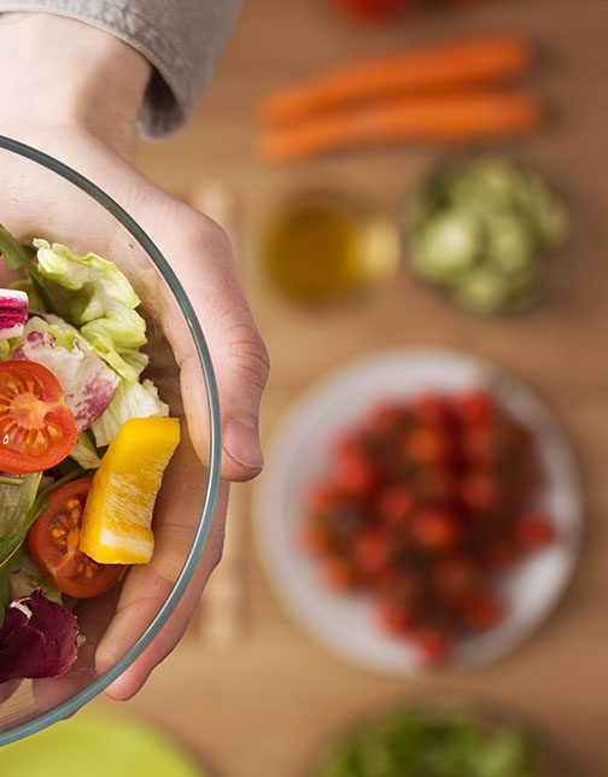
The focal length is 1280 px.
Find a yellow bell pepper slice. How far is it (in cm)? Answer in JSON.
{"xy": [128, 491], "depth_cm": 55.6}
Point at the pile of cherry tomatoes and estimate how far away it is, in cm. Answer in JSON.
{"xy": [428, 514], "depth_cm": 91.5}
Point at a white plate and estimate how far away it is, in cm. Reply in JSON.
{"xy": [314, 459], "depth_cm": 93.7}
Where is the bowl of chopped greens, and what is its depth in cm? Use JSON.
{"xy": [442, 745], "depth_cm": 92.7}
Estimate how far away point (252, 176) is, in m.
0.947
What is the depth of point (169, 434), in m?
0.559
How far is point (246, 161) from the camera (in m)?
0.949
